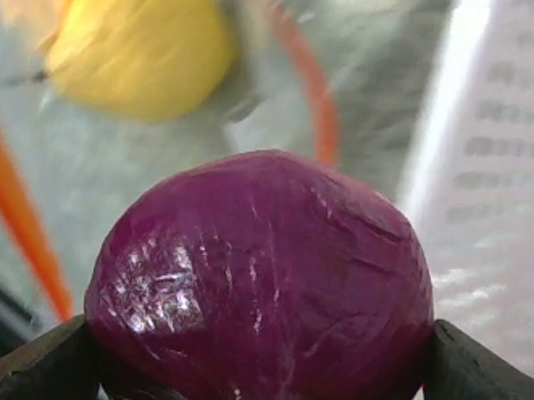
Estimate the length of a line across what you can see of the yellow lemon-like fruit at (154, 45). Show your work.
True span ≈ 7.5 cm
Edge pixels: (69, 6), (223, 78)
Span in pixels = sqrt((223 - 69)^2 + (78 - 6)^2) = 170 px
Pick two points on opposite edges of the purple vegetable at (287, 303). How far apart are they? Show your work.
True span ≈ 7.1 cm
Edge pixels: (107, 393), (416, 239)
Span in pixels = sqrt((416 - 107)^2 + (393 - 239)^2) = 345 px
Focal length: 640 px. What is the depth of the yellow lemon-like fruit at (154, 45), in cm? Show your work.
Depth = focal length * true span / span in pixels = 640 * 7.5 / 170 = 28.2 cm
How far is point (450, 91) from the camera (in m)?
0.18
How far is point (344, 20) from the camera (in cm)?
29.9
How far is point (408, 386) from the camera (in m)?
0.13
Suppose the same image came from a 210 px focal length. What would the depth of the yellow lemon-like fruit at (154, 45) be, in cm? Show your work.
Depth = focal length * true span / span in pixels = 210 * 7.5 / 170 = 9.3 cm
